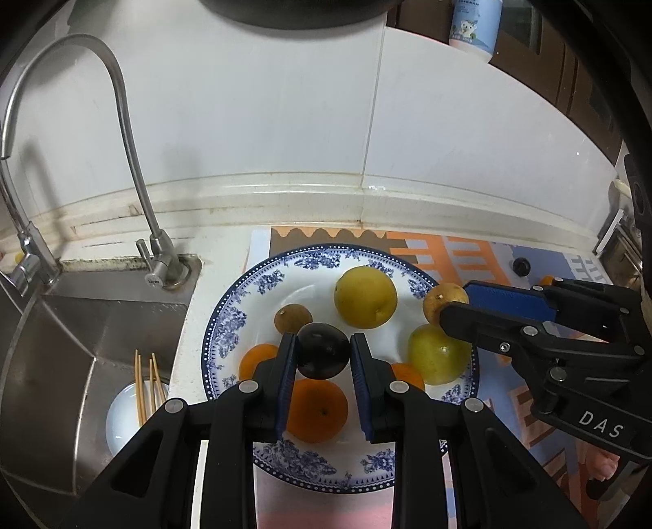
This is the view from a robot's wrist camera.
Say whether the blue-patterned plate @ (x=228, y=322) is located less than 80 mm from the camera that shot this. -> no
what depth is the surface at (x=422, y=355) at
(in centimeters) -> 15.1
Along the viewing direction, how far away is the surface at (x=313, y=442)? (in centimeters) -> 12.3
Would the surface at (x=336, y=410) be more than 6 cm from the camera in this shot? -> yes
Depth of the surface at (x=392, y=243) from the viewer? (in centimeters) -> 28.2
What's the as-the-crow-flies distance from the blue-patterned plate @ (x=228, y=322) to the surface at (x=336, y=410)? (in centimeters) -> 10.9
